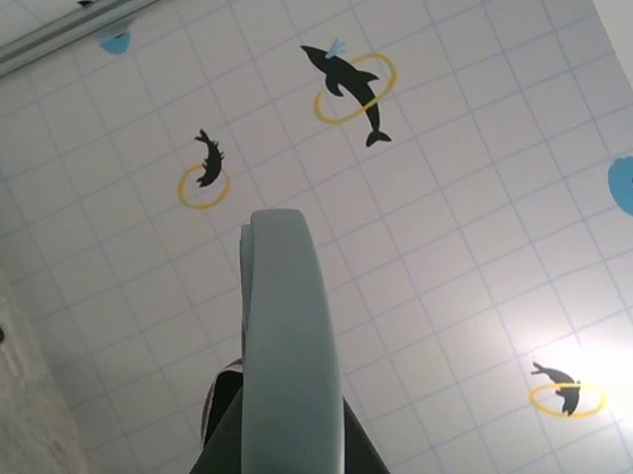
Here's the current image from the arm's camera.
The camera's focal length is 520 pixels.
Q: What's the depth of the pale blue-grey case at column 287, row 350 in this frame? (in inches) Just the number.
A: 2.9
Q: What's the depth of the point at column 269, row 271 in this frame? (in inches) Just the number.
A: 3.4
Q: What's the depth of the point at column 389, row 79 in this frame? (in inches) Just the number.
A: 30.5
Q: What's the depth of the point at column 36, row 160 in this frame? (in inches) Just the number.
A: 29.3
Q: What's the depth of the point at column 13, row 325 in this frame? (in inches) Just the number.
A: 25.3
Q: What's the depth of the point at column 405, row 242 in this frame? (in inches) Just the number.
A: 30.9
